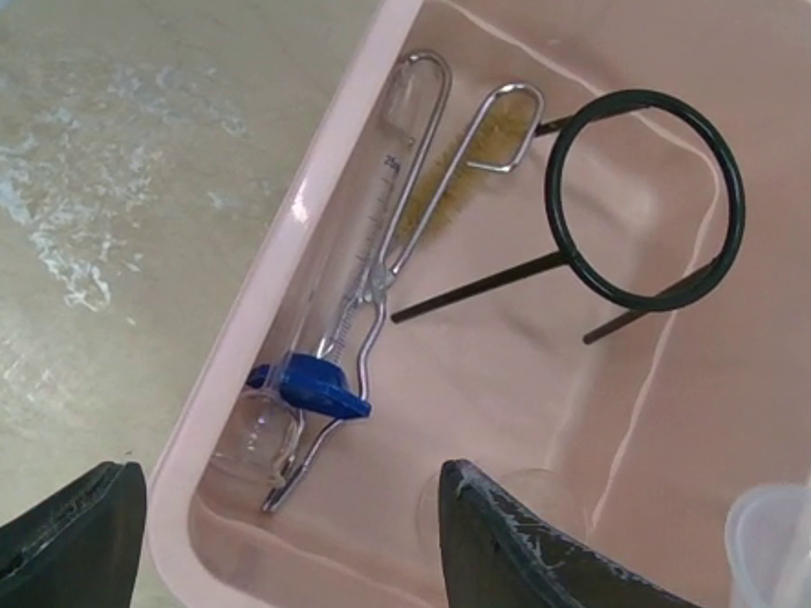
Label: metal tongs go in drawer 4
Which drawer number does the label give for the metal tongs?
The label says the metal tongs go in drawer 4.

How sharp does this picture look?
The picture is a little soft and grainy, though the main objects are still easy to make out.

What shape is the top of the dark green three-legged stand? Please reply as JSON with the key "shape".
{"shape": "ring"}

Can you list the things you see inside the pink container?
Metal tongs, clear graduated tube, bristly brush, dark ring with legs, clear round item, translucent cup

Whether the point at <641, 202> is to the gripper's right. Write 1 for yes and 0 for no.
1

